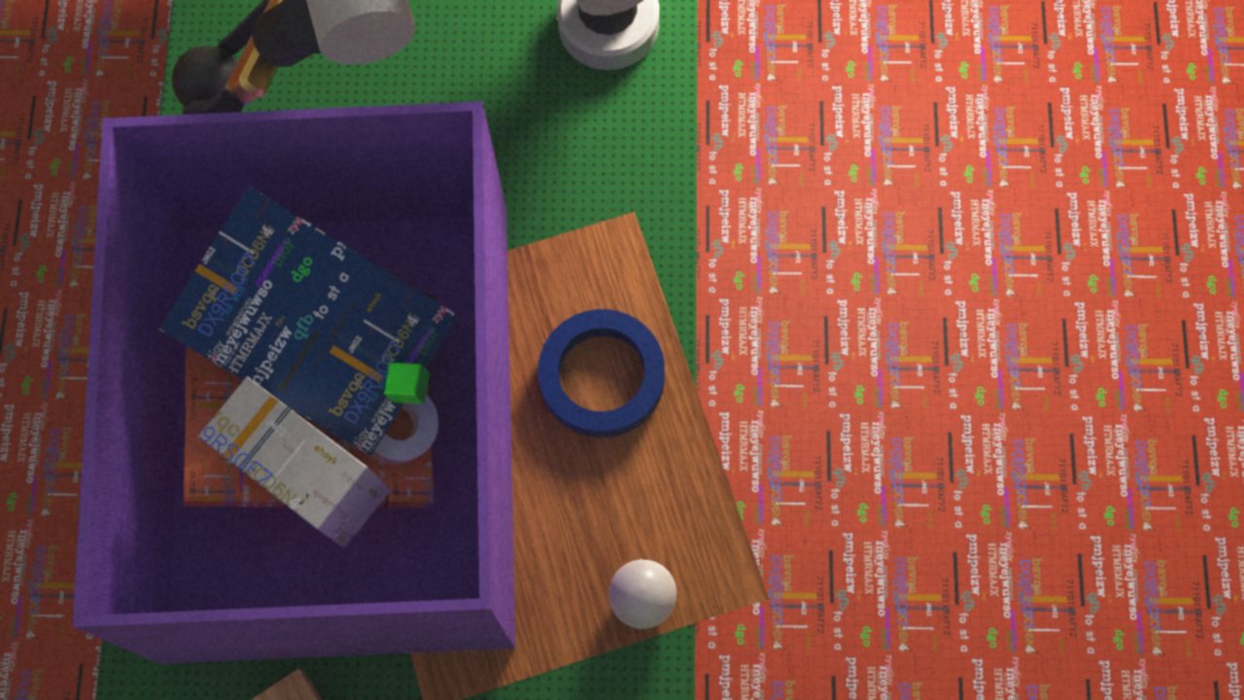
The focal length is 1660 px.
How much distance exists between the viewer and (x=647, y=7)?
1.537 m

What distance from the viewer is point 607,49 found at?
1.525m

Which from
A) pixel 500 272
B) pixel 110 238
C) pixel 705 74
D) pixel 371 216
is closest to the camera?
pixel 110 238

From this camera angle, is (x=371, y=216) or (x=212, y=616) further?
(x=371, y=216)

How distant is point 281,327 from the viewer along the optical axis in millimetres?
1313

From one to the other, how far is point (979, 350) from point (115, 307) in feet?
4.065

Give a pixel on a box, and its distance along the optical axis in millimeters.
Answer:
(295, 462), 1244 millimeters

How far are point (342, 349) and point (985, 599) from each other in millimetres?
1068

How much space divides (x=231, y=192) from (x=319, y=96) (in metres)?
0.163

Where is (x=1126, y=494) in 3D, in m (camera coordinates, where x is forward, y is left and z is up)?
(2.119, -0.645, -0.184)

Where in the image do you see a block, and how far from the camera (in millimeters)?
(406,383), 1297 millimeters

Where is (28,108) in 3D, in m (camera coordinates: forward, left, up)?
(2.314, 0.828, 0.337)

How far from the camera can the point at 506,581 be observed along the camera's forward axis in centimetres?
133.9

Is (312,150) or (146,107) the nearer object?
(312,150)

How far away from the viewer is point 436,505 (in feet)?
4.697

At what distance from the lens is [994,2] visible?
2.334m

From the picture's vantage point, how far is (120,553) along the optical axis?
1.279 meters

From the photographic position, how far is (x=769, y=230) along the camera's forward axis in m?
2.237

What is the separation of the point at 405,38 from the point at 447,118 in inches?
3.65
